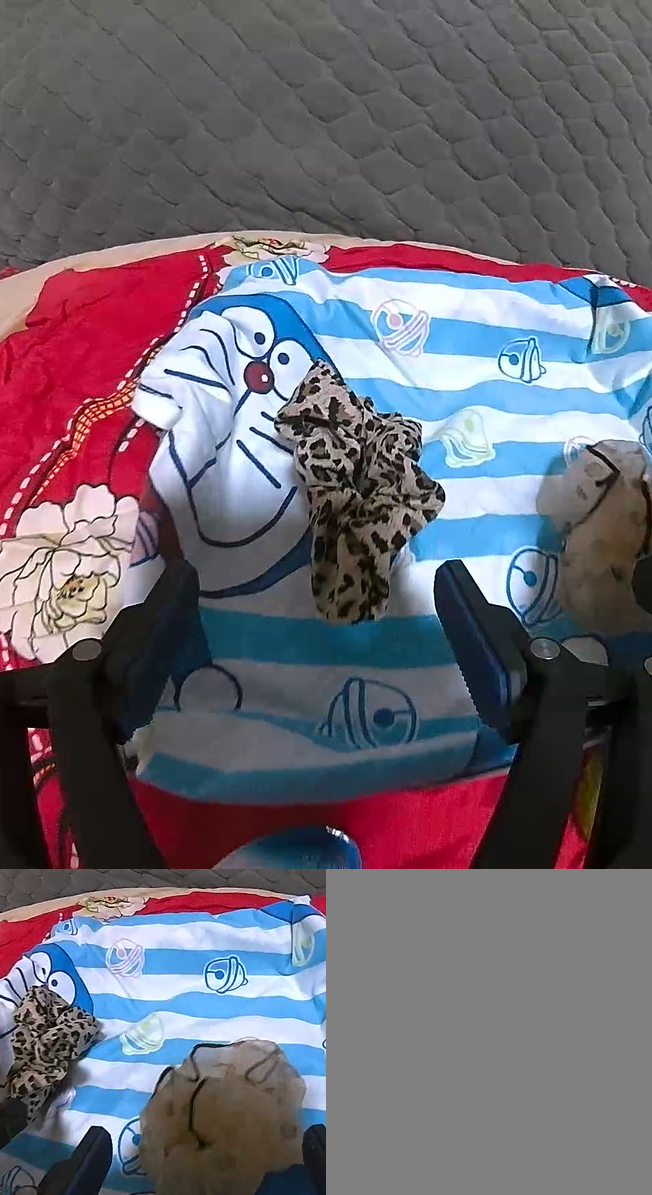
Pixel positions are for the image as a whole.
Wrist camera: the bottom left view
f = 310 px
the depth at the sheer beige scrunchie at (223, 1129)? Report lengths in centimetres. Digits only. 13.6
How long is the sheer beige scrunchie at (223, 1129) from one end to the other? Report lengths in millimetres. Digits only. 99
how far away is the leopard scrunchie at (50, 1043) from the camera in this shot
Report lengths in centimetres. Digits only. 18.6
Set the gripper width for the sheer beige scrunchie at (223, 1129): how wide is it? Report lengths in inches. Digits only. 2.8
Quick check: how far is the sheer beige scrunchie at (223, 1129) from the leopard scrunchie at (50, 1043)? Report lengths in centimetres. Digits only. 12.7
